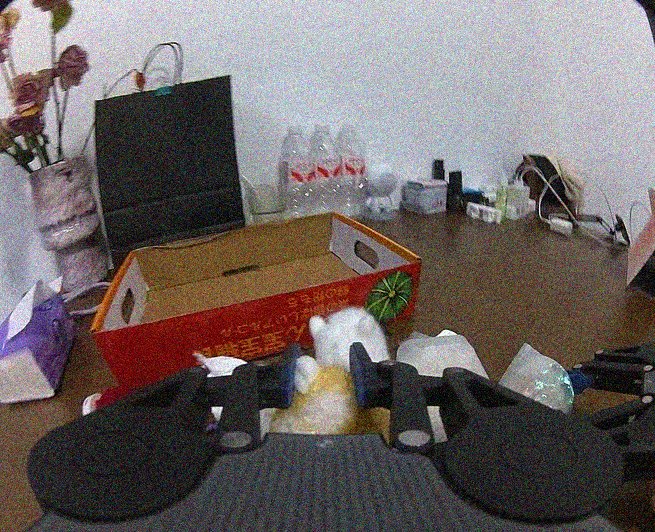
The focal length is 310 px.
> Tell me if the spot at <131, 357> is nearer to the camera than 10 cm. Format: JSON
{"value": false}
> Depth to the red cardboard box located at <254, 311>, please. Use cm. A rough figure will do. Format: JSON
{"value_cm": 25}
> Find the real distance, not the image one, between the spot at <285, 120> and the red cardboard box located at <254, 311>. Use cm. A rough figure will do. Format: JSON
{"value_cm": 49}
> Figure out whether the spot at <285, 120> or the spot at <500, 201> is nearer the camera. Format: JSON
{"value": "spot at <285, 120>"}
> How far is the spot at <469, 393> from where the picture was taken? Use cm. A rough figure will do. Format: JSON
{"value_cm": 8}
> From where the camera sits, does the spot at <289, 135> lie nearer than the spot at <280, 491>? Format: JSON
{"value": false}
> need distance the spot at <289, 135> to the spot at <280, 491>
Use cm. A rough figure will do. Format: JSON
{"value_cm": 63}
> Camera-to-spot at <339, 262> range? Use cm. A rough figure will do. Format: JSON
{"value_cm": 48}
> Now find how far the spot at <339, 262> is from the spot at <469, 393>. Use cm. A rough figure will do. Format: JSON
{"value_cm": 40}
